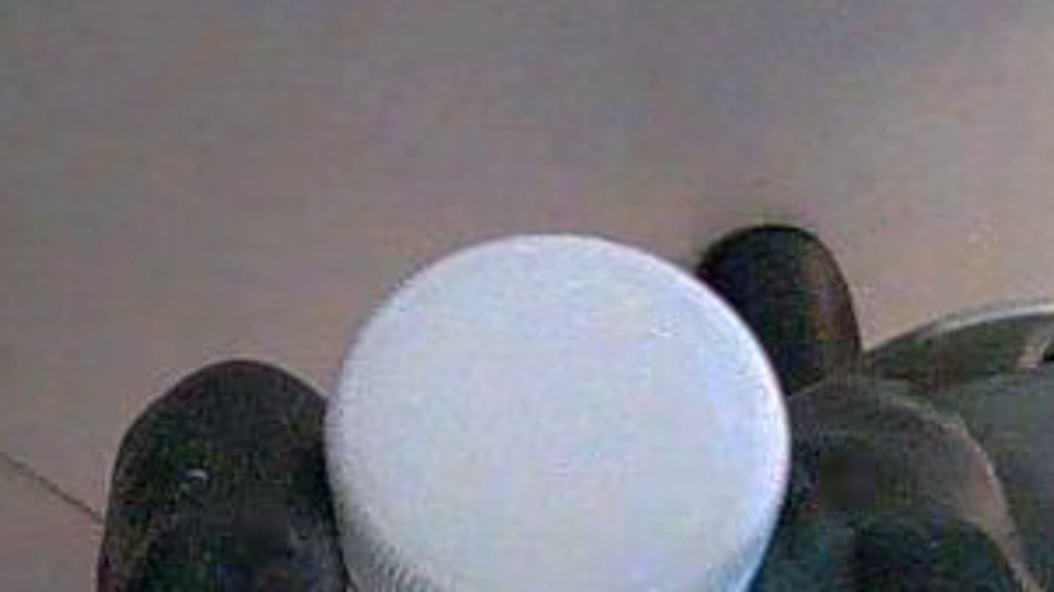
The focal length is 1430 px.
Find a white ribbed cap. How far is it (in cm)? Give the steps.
Pixel: (555, 429)
Edges: (330, 476), (786, 476)
Span in pixels = 786 - 330 = 456 px
Physical span ≈ 2.7 cm
Distance = focal length · physical span / span in pixels = 1430 · 2.7 / 456 = 8.5 cm
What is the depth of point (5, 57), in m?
0.67
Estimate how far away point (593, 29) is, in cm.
63.3
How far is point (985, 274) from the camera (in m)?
0.63
